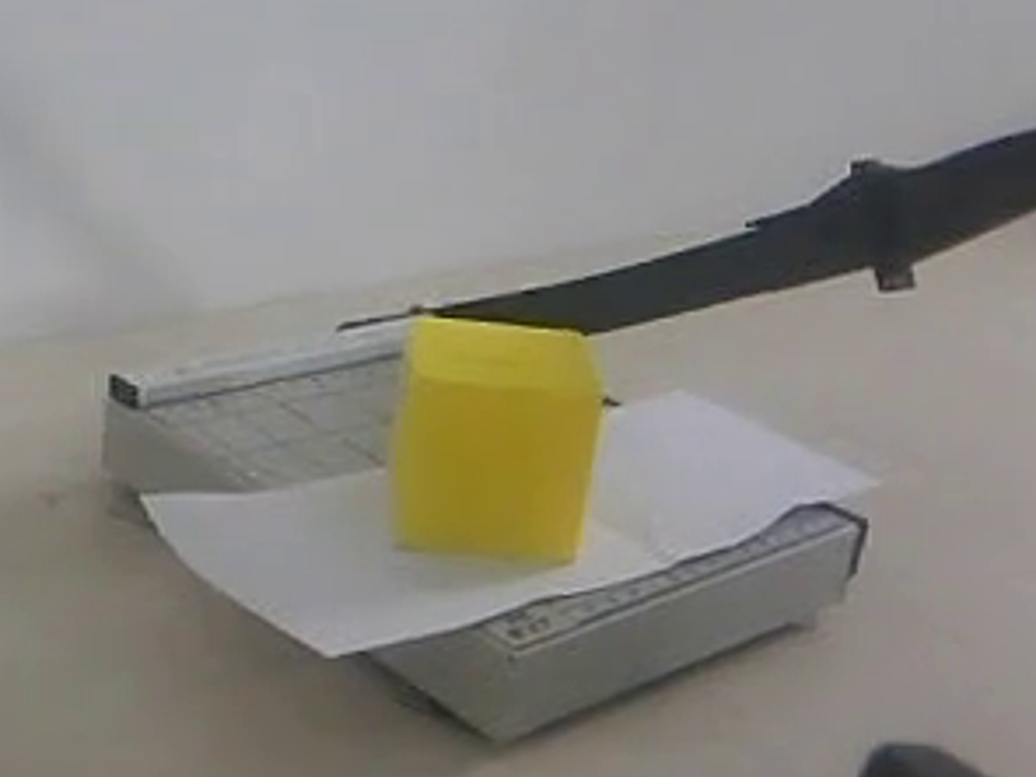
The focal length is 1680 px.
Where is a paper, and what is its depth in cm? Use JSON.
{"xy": [691, 481], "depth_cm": 62.4}
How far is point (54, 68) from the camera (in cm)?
72.5
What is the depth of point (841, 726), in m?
0.553
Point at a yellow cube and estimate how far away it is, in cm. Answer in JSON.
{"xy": [498, 428], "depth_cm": 53.6}
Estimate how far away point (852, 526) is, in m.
0.609
